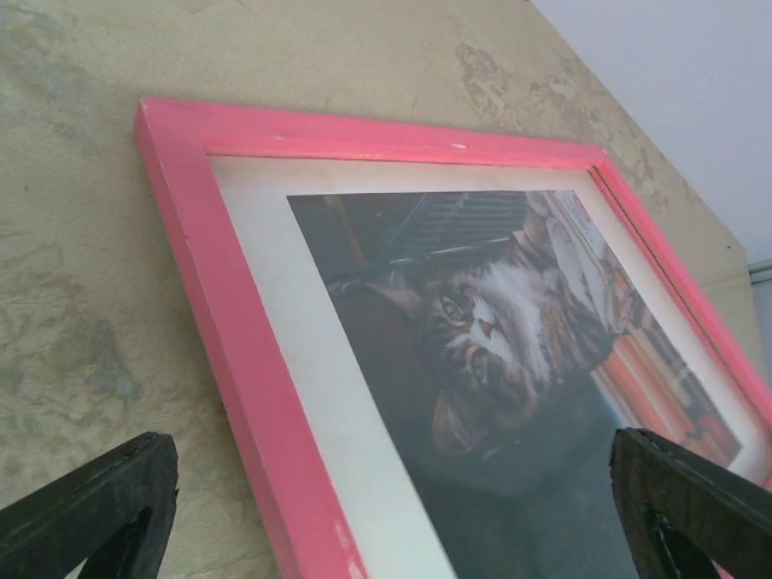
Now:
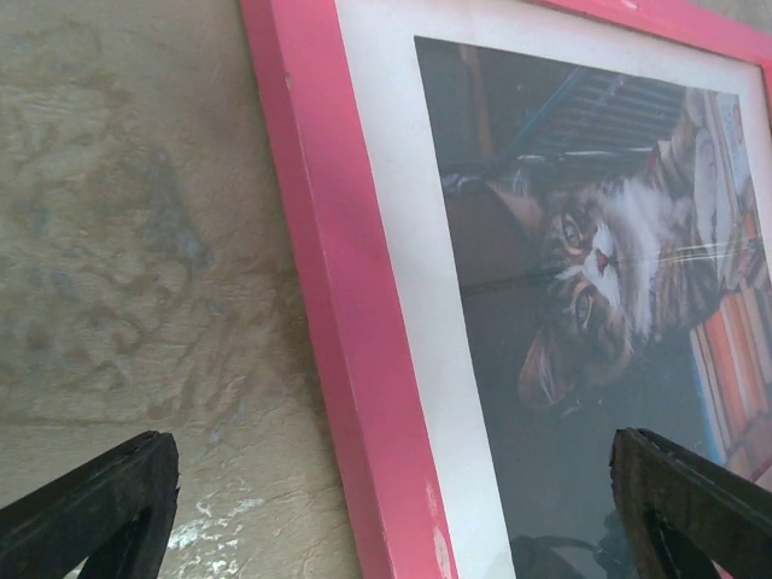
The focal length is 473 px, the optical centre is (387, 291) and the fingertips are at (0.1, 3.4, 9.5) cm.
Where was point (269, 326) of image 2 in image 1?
[187, 437]
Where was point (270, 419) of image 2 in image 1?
[189, 509]
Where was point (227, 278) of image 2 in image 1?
[154, 405]
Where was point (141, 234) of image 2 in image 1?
[90, 382]
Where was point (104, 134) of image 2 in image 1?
[63, 316]
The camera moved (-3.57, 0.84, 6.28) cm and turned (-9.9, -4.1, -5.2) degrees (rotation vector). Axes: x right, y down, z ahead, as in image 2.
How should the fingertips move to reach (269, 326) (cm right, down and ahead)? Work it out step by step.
Same point in image 1: (187, 437)
Lens distortion: small
Corrected for the turn = (187, 437) rotated by (9.9, 4.1, 5.2) degrees = (224, 333)
Parallax in x = 224 - 269 = -45 px
Pixels from centre = 224 - 387 = -163 px
Depth = (focal length * move right - pixels from centre * move ahead) / parallax = (473 * (-3.57) - (-163) * 6.28) / (-45) = (-1688.61 - (-1023.64)) / (-45) = -664.97 / (-45) = 14.8 cm
Right of the camera = (x - centre x) * depth / focal length = (269 - 387) * 14.8 / 473 = -3.7 cm
Down from the camera = (y - centre y) * depth / focal length = (326 - 291) * 14.8 / 473 = 1.1 cm
From the fingertips = (right, down, depth) - fingertips = (-3.7, 1.1, 14.8) - (0.1, 3.4, 9.5) = (-3.8, -2.3, 5.3) cm
Between the fingers? no
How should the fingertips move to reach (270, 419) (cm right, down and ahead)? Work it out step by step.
Same point in image 1: (189, 509)
Lens distortion: small
Corrected for the turn = (189, 509) rotated by (9.9, 4.1, 5.2) degrees = (224, 397)
Parallax in x = 224 - 270 = -46 px
Pixels from centre = 224 - 387 = -163 px
Depth = (focal length * move right - pixels from centre * move ahead) / parallax = (473 * (-3.57) - (-163) * 6.28) / (-46) = (-1688.61 - (-1023.64)) / (-46) = -664.97 / (-46) = 14.5 cm
Right of the camera = (x - centre x) * depth / focal length = (270 - 387) * 14.5 / 473 = -3.6 cm
Down from the camera = (y - centre y) * depth / focal length = (419 - 291) * 14.5 / 473 = 3.9 cm
From the fingertips = (right, down, depth) - fingertips = (-3.6, 3.9, 14.5) - (0.1, 3.4, 9.5) = (-3.7, 0.5, 5.0) cm
Between the fingers? no
